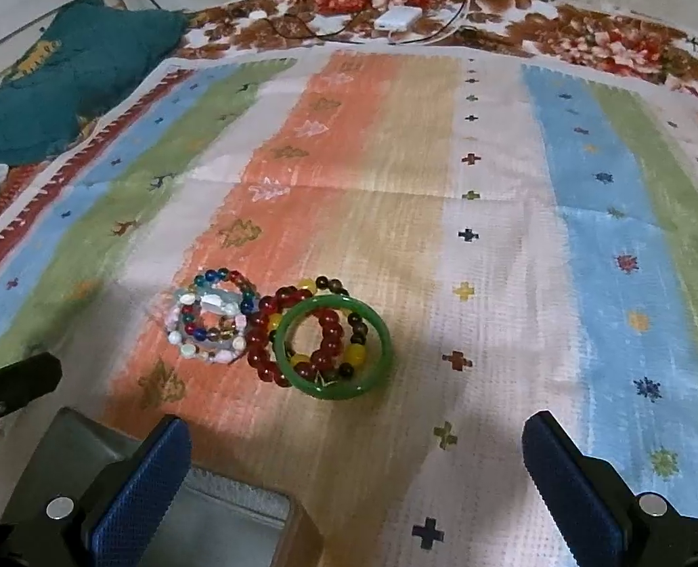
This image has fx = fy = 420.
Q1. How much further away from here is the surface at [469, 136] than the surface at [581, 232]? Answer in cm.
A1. 11.8

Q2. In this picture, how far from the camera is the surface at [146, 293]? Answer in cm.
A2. 31.7

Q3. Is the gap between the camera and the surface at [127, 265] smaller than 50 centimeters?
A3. Yep

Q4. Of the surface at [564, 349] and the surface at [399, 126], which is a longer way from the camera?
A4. surface at [399, 126]

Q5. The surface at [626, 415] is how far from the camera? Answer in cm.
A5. 20.7

